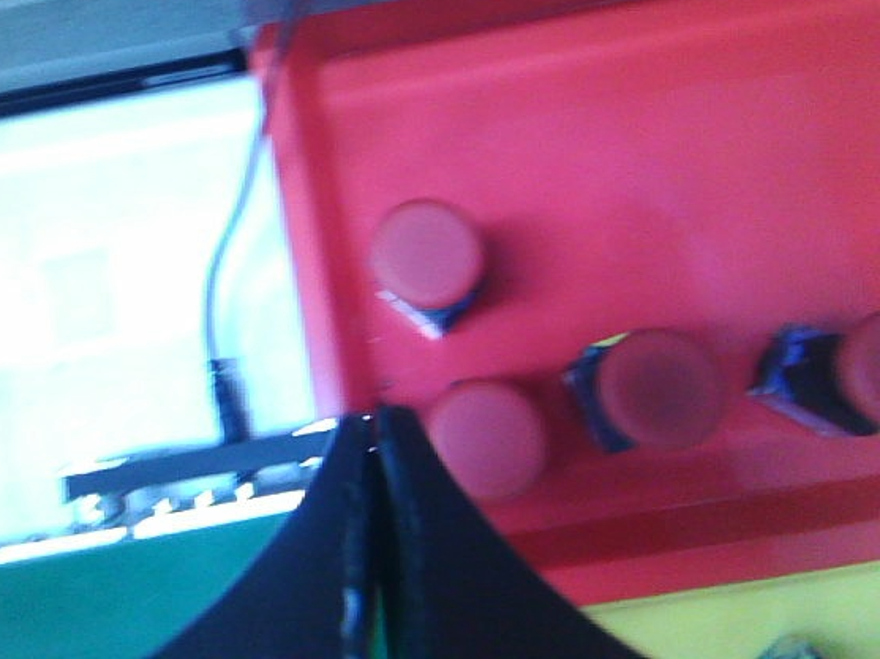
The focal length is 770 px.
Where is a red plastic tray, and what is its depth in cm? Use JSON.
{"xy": [664, 160], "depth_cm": 33.8}
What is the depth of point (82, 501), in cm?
28.3
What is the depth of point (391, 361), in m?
0.328
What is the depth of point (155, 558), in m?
0.250
